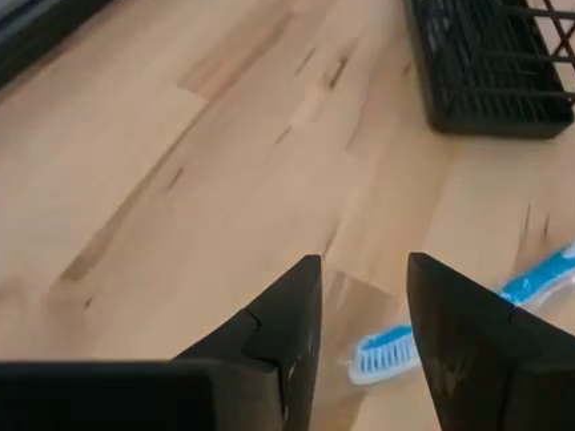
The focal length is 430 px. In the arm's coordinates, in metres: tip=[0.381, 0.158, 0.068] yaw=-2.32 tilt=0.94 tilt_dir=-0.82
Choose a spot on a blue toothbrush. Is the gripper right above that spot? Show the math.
Blue toothbrush: at (386, 358)
Where the gripper would land: (336, 349)
Offset right in the image ≈ 0.018 m
Offset up in the image ≈ -0.005 m
Image right, in the arm's axes = (cos(yaw), sin(yaw)) = (cos(-2.32), sin(-2.32)) = (-0.681, -0.732)
Image up, in the arm's axes = (-sin(yaw), cos(yaw)) = (0.732, -0.681)
Move = offset right · image right + offset up · image up = 0.018 · (-0.681, -0.732) + (-0.005) · (0.732, -0.681) = (-0.016, -0.010) m
New position = tip + move = (0.381, 0.158) + (-0.016, -0.010) = (0.365, 0.148) m
Length of the move = √((-0.016)² + (-0.010)²) = 0.019 m
Lined up (within 0.02 m)? 0.019 < 0.02, so yes
